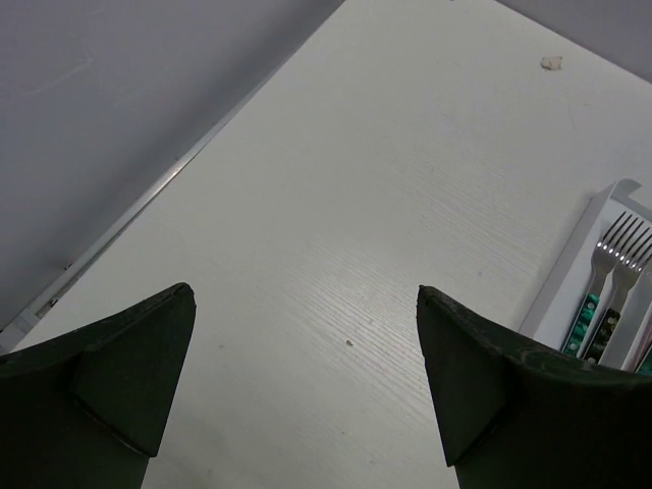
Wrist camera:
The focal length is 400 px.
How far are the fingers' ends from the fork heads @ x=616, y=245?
~42.0 centimetres
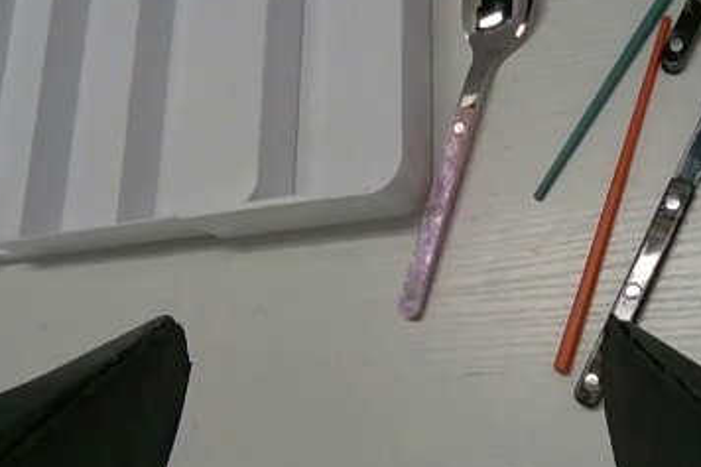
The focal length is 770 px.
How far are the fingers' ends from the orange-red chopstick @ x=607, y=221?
~24.5 centimetres
